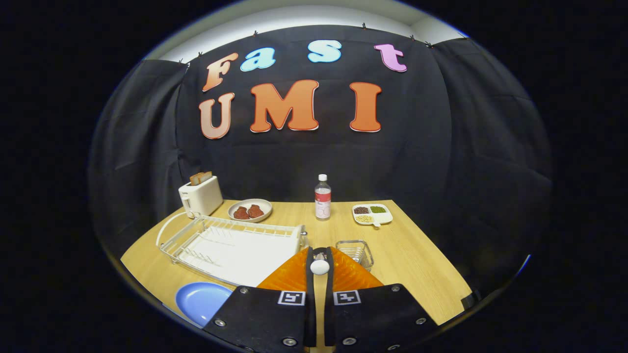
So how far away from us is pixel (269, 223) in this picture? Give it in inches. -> It's 22.8 inches away.
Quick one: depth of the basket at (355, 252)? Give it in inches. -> That's 13.7 inches.
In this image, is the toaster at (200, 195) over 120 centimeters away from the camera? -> no
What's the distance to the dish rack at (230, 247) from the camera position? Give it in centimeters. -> Around 40.6 centimeters.
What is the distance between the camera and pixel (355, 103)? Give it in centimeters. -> It's 65.9 centimeters away.
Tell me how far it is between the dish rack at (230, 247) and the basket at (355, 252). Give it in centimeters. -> I'd say 36.7 centimeters.
